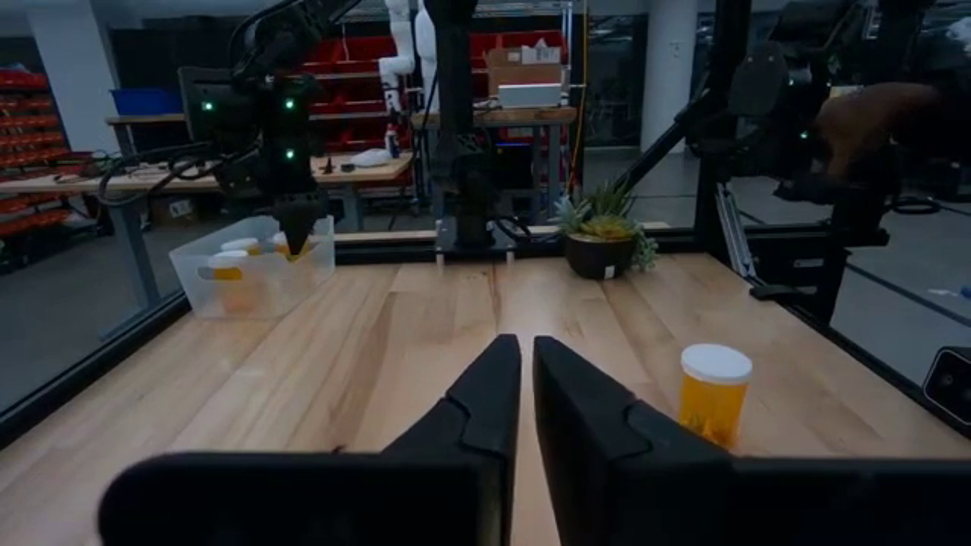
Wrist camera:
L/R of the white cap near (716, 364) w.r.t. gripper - Right.
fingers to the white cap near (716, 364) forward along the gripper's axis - 200 mm.
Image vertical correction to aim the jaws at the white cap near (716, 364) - Down.
